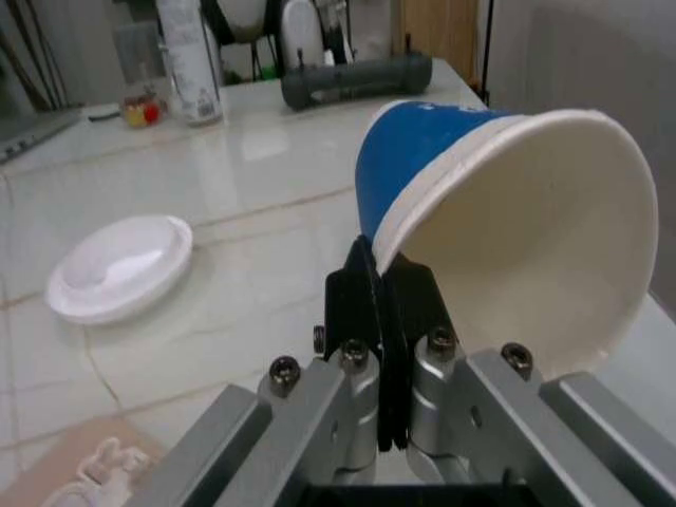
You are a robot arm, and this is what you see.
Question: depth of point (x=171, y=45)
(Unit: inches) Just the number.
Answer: 18

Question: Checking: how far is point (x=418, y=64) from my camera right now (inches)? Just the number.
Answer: 19

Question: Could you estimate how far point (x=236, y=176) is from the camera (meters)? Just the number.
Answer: 0.37

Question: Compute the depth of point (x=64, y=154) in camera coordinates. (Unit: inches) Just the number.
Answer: 20

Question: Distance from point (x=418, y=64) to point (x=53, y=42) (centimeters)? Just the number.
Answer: 266

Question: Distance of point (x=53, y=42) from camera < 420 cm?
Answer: yes

